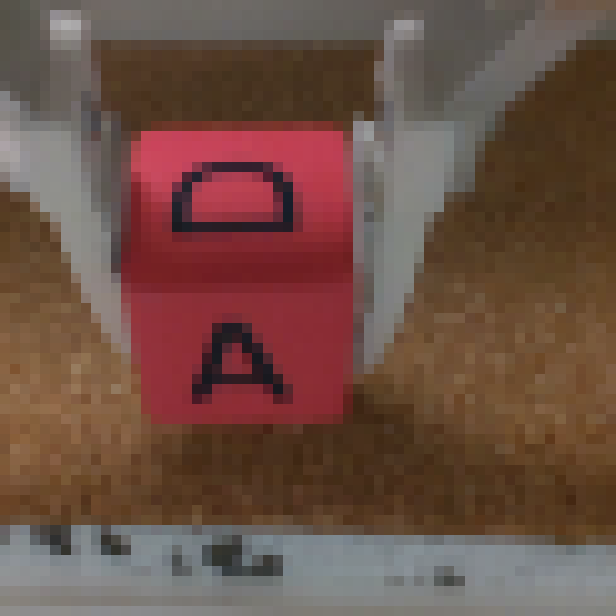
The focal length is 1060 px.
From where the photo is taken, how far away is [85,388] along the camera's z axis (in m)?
0.217

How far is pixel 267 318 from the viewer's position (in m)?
0.177

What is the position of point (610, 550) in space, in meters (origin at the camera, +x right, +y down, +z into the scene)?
(0.051, 0.041, 0.182)

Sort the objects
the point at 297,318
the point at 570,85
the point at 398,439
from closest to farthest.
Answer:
the point at 297,318 → the point at 398,439 → the point at 570,85

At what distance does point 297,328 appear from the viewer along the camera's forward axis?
7.07 inches

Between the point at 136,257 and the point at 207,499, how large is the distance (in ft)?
0.151

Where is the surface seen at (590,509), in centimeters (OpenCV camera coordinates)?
(4.8, 3.5, 18.4)

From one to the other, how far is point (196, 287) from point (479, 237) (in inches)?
4.92

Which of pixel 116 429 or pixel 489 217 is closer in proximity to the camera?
pixel 116 429

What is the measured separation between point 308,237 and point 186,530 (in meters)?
0.055

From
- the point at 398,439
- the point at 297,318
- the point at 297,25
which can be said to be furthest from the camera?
the point at 297,25

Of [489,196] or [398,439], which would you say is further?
[489,196]

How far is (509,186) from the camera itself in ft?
1.003

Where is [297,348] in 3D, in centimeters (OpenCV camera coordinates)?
(-0.2, 0.7, 18.5)

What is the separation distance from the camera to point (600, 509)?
18.4 centimetres

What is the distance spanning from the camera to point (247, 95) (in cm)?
38.8

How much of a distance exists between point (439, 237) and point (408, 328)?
0.157 ft

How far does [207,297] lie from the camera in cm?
17.2

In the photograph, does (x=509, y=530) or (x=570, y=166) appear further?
(x=570, y=166)

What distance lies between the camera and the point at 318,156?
18.3 cm

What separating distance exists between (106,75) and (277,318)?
262 mm

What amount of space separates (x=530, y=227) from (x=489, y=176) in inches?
1.41

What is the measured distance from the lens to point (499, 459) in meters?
0.196
